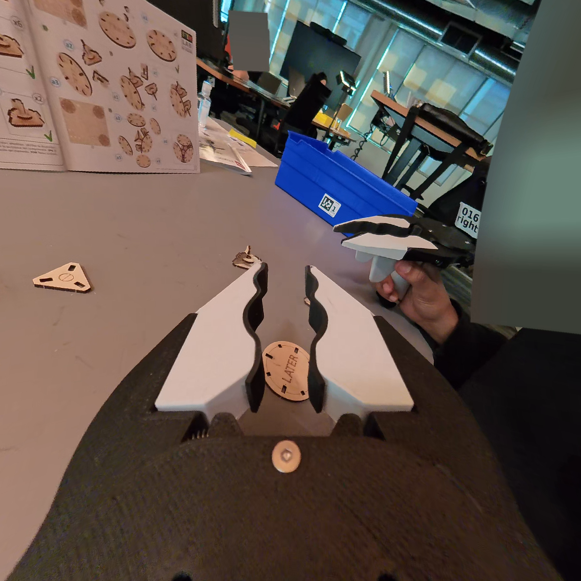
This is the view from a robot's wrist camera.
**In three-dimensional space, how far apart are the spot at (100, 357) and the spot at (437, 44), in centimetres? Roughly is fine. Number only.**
727

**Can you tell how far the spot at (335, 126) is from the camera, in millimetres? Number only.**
3869

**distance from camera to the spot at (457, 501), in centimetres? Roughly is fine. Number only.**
4

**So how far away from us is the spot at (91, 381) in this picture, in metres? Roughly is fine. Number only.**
0.14

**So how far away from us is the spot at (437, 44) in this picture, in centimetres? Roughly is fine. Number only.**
473

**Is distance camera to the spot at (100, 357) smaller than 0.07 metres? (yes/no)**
No

